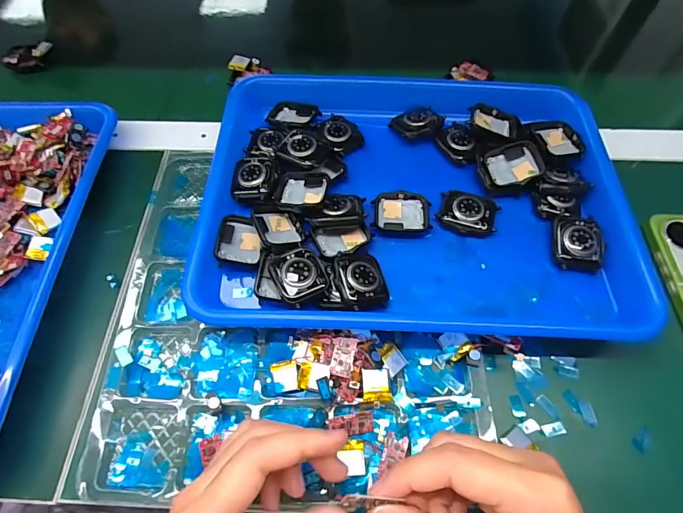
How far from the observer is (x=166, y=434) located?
261mm

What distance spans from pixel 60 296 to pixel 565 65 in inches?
95.96

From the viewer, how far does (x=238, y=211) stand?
32.2 centimetres

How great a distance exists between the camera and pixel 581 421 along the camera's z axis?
26.8 cm

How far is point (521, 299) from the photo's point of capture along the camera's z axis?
0.956 ft

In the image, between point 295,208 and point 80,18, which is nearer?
point 295,208

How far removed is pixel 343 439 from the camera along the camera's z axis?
182 mm

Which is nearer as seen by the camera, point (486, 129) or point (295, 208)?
point (295, 208)

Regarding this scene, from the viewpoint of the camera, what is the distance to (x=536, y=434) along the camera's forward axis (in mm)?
263

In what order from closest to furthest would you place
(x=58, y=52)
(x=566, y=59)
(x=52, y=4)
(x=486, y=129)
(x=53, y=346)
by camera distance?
(x=53, y=346), (x=486, y=129), (x=52, y=4), (x=58, y=52), (x=566, y=59)

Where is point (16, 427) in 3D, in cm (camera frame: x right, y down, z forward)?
(-22.3, 11.8, 26.6)

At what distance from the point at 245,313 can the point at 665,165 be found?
0.79 metres

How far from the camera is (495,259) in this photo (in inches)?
12.04

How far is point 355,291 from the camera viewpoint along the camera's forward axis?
27.5 centimetres

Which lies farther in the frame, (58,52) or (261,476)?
(58,52)

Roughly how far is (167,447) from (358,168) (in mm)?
258

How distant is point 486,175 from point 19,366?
37.5 centimetres

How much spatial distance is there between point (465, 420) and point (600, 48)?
1764 millimetres

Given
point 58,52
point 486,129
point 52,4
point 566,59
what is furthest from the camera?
point 566,59

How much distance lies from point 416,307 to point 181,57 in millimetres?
1624

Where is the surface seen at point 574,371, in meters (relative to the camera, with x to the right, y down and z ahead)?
(0.165, 0.081, 0.282)

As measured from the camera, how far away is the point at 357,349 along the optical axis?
270 mm

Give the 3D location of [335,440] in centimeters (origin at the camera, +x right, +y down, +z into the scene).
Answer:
(-0.3, 8.5, 18.1)
